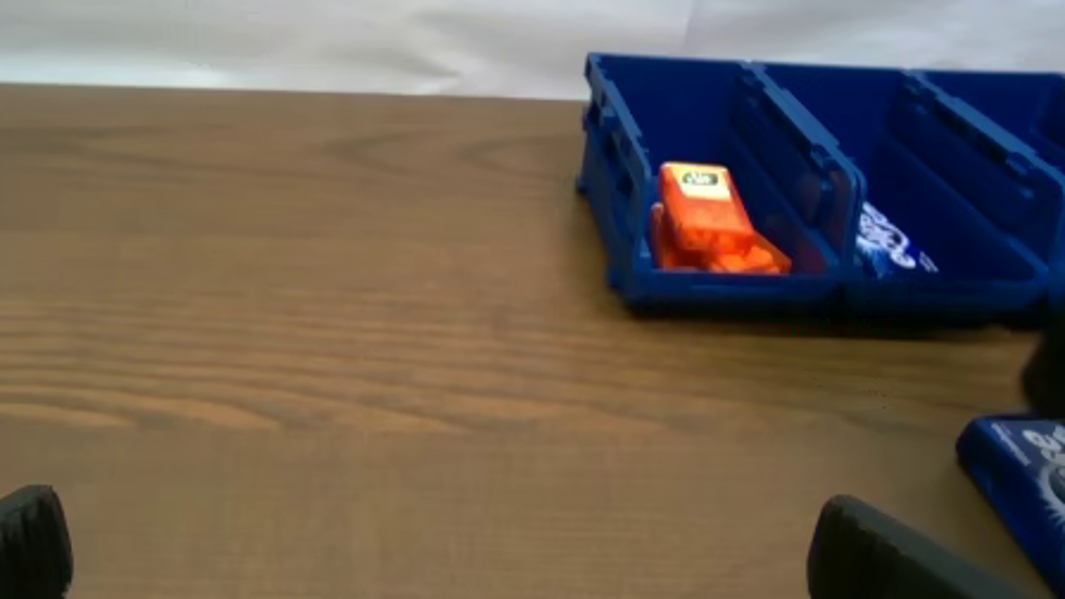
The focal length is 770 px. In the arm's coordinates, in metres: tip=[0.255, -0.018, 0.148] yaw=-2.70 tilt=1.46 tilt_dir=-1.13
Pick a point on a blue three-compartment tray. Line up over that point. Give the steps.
Blue three-compartment tray: at (997, 158)
Where the gripper would land: below the image
Gap right in the image ~ 0.272 m
Gap up in the image ~ 0.305 m
Image right, in the arm's axes = (cos(yaw), sin(yaw)) = (cos(-2.70), sin(-2.70)) = (-0.904, -0.427)
Image up, in the arm's axes = (-sin(yaw), cos(yaw)) = (0.427, -0.904)
Move = gap right * image right + gap up * image up = 0.272 * (-0.904, -0.427) + 0.305 * (0.427, -0.904) = (-0.116, -0.392) m
Goal = tip + move = (0.255, -0.018) + (-0.116, -0.392) = (0.139, -0.410) m
Distance to move = sqrt((-0.116)**2 + (-0.392)**2) = 0.409 m
Lined up before the move (within 0.02 m)? 0.409 >= 0.02, so no
